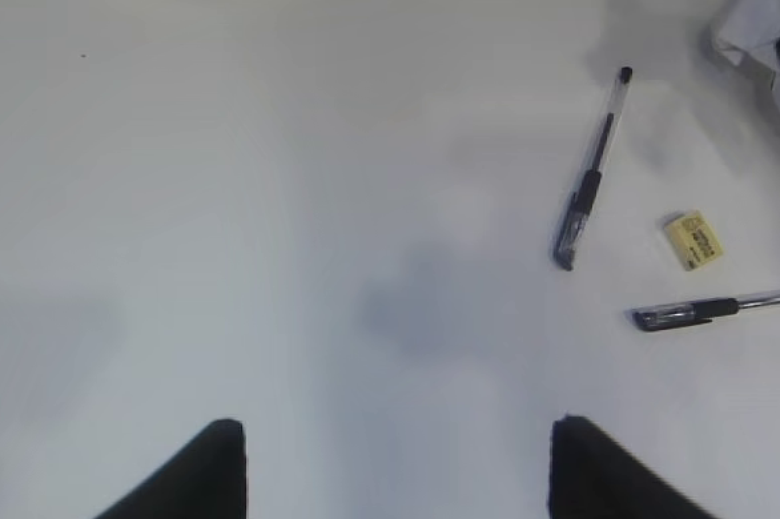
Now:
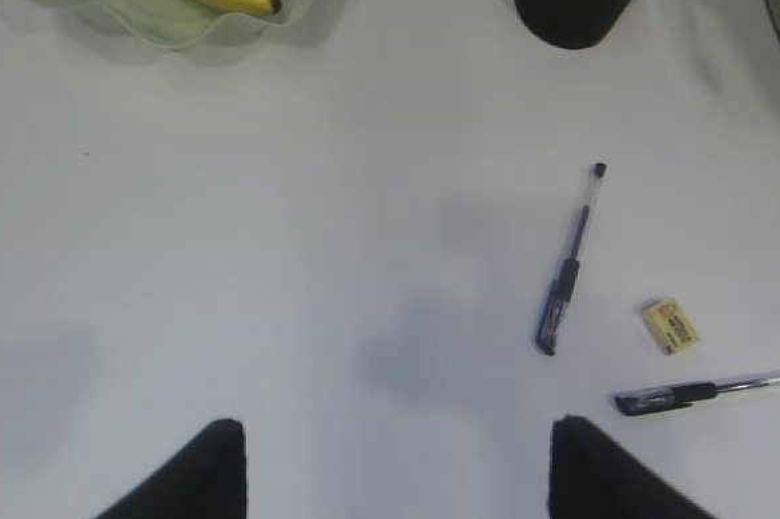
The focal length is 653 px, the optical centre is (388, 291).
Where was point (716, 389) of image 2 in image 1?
[738, 305]
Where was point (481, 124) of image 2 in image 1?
[500, 25]
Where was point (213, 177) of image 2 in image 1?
[216, 82]
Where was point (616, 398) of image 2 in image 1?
[635, 314]
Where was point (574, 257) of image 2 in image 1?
[596, 168]
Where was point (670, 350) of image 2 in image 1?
[692, 265]
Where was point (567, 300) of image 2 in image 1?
[587, 213]
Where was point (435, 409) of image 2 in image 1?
[449, 324]
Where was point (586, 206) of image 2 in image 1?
[610, 114]
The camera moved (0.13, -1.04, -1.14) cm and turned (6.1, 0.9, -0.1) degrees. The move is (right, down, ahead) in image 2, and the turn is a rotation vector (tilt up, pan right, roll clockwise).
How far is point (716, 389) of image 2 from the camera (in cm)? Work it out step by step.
Same point in image 1: (738, 305)
Lens distortion: small
With the camera's turn undone = (738, 305) rotated by (-6.1, -0.9, 0.1) degrees = (728, 375)
Shift in y = 375 − 389 = -14 px
Pixels from centre = 375 − 291 = 84 px
Depth = (focal length × move down − pixels from centre × move ahead) ÷ shift = (653 × (-1.04) − 84 × (-1.14)) ÷ (-14) = (-679.12 − (-95.76)) ÷ (-14) = -583.36 ÷ (-14) = 41.7 cm
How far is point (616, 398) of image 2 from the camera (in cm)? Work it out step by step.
Same point in image 1: (635, 314)
Lens distortion: small
With the camera's turn undone = (635, 314) rotated by (-6.1, -0.9, 0.1) degrees = (626, 384)
Shift in y = 384 − 398 = -14 px
Pixels from centre = 384 − 291 = 93 px
Depth = (focal length × move down − pixels from centre × move ahead) ÷ shift = (653 × (-1.04) − 93 × (-1.14)) ÷ (-14) = (-679.12 − (-106.02)) ÷ (-14) = -573.1 ÷ (-14) = 40.9 cm
